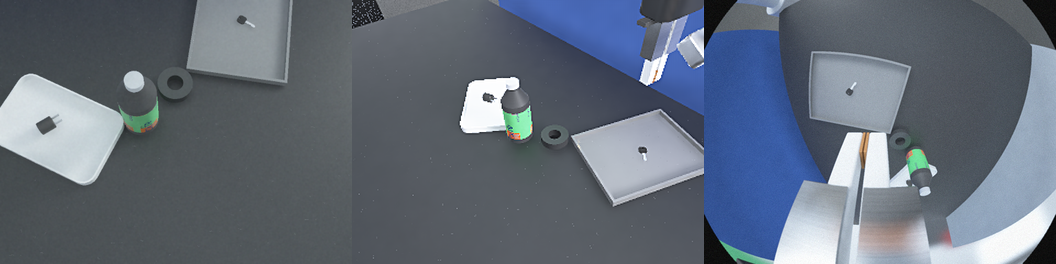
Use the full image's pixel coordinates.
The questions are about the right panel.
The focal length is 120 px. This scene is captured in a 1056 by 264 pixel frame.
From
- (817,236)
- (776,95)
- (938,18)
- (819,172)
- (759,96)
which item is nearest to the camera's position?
(817,236)

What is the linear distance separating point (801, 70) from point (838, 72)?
0.122 m

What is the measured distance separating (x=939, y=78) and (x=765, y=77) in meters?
0.623

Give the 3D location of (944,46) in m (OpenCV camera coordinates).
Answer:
(0.170, -0.225, 0.228)

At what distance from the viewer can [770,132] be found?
1.146 feet

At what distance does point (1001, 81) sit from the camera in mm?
252

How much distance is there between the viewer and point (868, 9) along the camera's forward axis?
183 millimetres

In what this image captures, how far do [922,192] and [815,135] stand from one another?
1.278ft

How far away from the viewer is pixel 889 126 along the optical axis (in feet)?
1.188

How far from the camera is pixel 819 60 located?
0.252 m

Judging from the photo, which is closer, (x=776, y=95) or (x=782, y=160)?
(x=776, y=95)

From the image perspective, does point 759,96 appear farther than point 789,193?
No

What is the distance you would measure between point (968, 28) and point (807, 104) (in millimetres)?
534

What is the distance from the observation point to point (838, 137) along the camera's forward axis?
0.389m

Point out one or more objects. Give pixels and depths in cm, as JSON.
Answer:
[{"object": "key", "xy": [850, 90], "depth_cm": 29.8}, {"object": "charger", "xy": [909, 183], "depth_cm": 49.4}, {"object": "bottle", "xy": [918, 169], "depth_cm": 32.2}, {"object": "tray", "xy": [866, 95], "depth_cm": 31.0}]

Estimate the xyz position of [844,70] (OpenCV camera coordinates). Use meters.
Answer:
(-0.092, -0.158, 0.271)

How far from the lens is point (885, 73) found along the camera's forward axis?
27.7 centimetres

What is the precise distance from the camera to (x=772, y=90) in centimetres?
34.6
